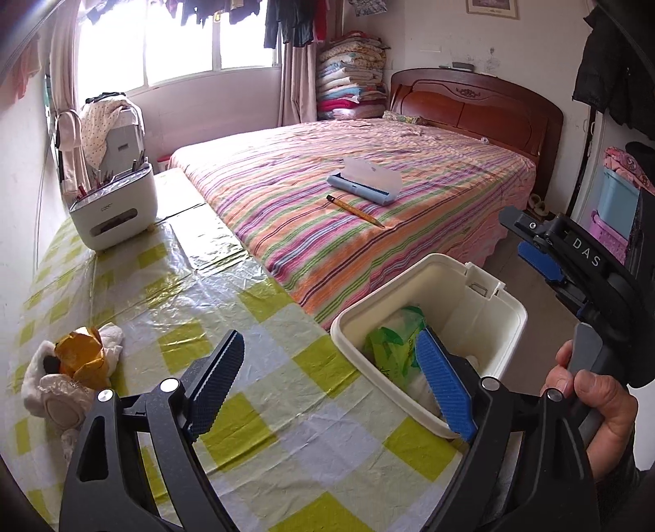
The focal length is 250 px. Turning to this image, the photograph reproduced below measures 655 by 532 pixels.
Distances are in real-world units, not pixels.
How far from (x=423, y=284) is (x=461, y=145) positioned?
4.393 feet

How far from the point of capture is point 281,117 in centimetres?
248.4

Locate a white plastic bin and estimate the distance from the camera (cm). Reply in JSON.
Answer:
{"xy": [508, 310], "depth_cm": 27.5}

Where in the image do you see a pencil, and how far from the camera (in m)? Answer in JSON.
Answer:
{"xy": [353, 210], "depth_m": 0.434}

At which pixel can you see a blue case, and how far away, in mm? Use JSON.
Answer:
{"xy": [364, 186], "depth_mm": 508}

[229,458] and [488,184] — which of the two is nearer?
[229,458]

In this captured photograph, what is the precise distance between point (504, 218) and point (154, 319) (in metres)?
0.377

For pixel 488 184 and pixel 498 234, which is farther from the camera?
pixel 498 234

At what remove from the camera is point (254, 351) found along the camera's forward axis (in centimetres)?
22.9

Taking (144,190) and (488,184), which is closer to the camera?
(144,190)

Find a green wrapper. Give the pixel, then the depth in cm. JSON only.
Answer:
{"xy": [389, 343], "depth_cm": 28.6}

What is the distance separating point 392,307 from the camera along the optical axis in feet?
1.008

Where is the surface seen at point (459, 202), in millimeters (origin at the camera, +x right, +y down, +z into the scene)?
(323, -164, 552)

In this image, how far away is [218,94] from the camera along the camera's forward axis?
196.8 centimetres

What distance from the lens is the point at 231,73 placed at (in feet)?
6.287

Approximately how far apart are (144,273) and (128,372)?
0.182m

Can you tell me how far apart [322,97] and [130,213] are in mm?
2701

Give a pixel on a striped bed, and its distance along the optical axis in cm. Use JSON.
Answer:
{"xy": [430, 228], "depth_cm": 46.6}

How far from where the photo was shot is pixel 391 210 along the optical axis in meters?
0.447

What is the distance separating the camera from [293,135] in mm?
1094

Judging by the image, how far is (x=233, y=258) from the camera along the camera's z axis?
0.346 m

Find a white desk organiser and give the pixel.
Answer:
[114,208]

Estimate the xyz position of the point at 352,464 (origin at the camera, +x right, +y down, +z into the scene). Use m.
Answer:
(0.017, 0.146, 0.147)
